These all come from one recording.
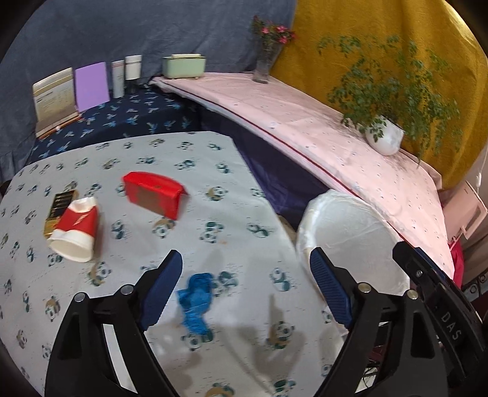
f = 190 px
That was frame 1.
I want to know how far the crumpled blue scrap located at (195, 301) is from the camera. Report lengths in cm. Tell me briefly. Roughly 15.9 cm from the viewpoint.
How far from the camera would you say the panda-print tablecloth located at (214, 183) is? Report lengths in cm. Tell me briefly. Depth: 31.9 cm.
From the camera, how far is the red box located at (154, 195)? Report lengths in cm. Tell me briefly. Estimated at 22.5 cm.
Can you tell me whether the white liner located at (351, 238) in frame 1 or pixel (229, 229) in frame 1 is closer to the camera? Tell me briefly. Pixel (229, 229) in frame 1, I think.
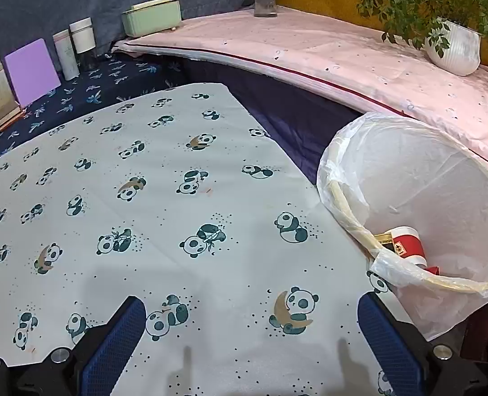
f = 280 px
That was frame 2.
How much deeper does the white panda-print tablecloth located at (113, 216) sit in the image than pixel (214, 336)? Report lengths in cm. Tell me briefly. About 8.3 cm.
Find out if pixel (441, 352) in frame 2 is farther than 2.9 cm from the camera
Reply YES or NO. YES.
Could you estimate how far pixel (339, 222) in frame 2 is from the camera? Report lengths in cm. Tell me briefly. It's about 22.4 cm away.
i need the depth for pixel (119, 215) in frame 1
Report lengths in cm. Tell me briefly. Approximately 23.5 cm.
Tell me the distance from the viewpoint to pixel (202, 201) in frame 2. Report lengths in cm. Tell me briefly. I'd estimate 25.3 cm.
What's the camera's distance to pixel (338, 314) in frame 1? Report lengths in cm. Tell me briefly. About 6.7 cm.
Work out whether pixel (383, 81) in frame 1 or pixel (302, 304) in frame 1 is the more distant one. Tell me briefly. It's pixel (383, 81) in frame 1.
